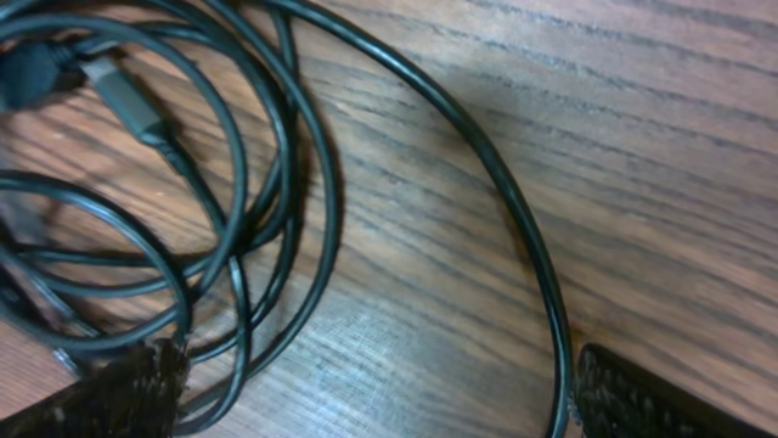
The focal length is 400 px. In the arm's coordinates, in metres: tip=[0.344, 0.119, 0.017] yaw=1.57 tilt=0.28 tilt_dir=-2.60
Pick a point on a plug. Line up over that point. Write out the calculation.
Plug: pixel (39, 74)
Spot straight below the gripper: (399, 313)
Offset right in the picture ≈ -0.110 m
Offset up in the picture ≈ 0.072 m
Picture right, in the arm's axes = (cos(yaw), sin(yaw)) = (cos(1.57), sin(1.57)) = (0.001, 1.000)
Picture up, in the arm's axes = (-sin(yaw), cos(yaw)) = (-1.000, 0.001)
Move = offset right · picture right + offset up · picture up = -0.110 · (0.001, 1.000) + 0.072 · (-1.000, 0.001) = (-0.072, -0.110) m
Goal = tip + move = (0.344, 0.119) + (-0.072, -0.110) = (0.272, 0.009) m
Distance to move = √((-0.072)² + (-0.110)²) = 0.131 m
Already lined up (within 0.02 m)? 0.131 ≥ 0.02, so no
